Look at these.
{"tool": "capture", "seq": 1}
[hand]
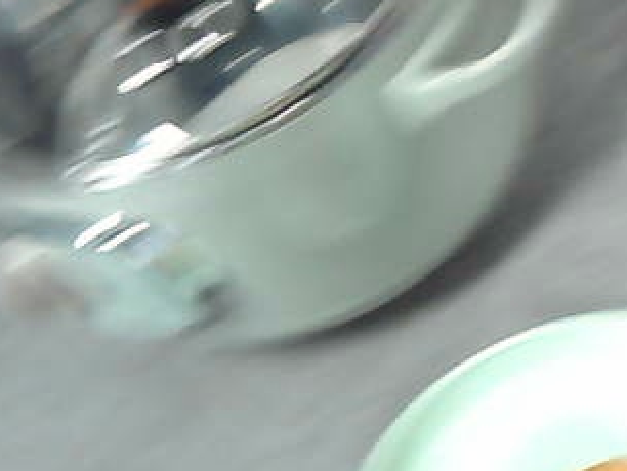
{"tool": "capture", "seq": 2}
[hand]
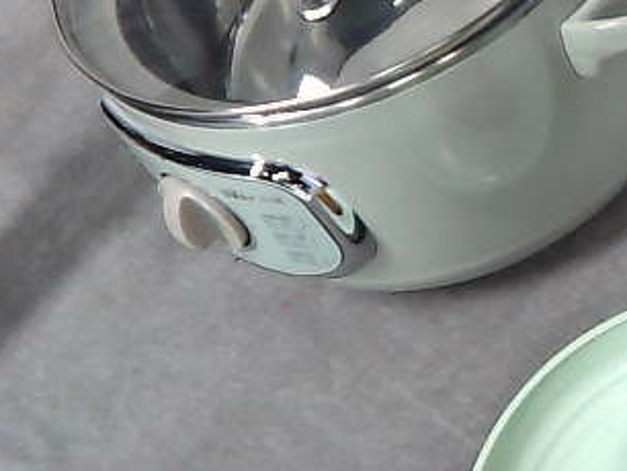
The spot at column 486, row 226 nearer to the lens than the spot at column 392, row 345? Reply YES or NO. YES
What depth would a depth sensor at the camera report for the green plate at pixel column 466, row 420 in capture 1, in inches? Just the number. 13.6
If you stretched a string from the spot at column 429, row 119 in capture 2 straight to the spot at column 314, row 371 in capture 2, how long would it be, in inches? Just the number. 6.0
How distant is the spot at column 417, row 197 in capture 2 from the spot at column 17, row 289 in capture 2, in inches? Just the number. 10.9
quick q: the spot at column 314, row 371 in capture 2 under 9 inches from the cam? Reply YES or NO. NO
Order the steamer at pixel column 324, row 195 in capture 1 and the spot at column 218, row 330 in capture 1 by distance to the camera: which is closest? steamer at pixel column 324, row 195 in capture 1
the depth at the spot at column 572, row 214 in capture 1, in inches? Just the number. 15.5
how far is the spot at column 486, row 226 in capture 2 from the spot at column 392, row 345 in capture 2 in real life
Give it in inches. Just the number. 3.3
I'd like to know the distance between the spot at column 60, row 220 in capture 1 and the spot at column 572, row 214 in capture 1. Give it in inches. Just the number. 8.1
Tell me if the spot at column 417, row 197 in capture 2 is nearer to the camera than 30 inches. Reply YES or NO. YES
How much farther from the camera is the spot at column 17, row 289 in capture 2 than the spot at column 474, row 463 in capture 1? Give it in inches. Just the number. 7.2
